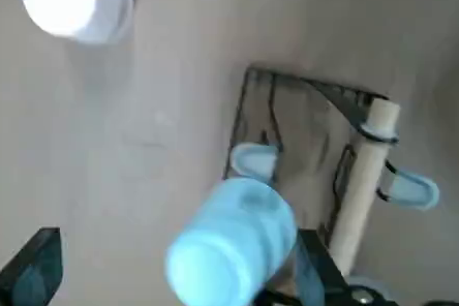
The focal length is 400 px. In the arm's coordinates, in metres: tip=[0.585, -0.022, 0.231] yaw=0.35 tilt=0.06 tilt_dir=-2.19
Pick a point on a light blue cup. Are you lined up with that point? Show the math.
Light blue cup: at (238, 239)
Going straight down, the gripper lands at: (209, 120)
Gap right in the image: about 0.023 m
Gap up in the image: about -0.016 m
Image right, in the arm's axes = (cos(yaw), sin(yaw)) = (cos(0.35), sin(0.35)) = (0.939, 0.343)
Image up, in the arm's axes = (-sin(yaw), cos(yaw)) = (-0.343, 0.939)
Move = gap right * image right + gap up * image up = 0.023 * (0.939, 0.343) + (-0.016) * (-0.343, 0.939) = (0.027, -0.007) m
Target = tip + move = (0.585, -0.022) + (0.027, -0.007) = (0.612, -0.029) m
Length of the move = sqrt(0.027^2 + (-0.007)^2) = 0.028 m
Lined up (within 0.02 m)? 0.028 >= 0.02, so no
